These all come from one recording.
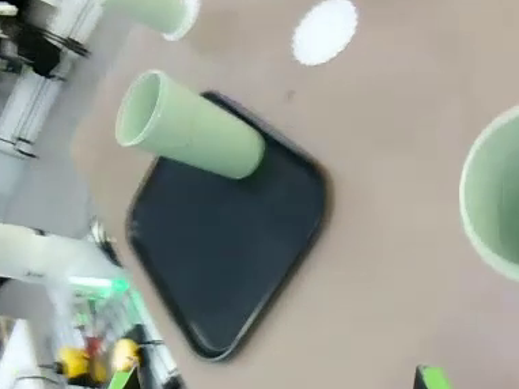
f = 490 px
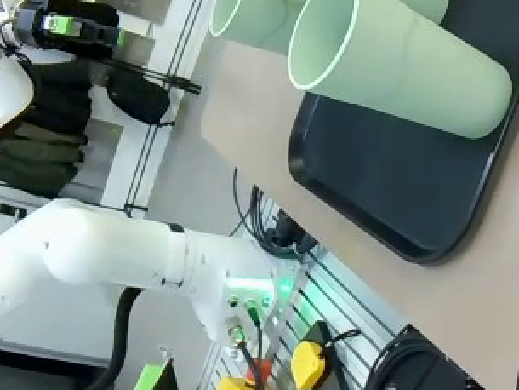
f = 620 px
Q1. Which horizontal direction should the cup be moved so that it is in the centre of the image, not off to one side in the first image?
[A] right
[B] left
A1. [A] right

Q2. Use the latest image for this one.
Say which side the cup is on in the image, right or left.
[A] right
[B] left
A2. [A] right

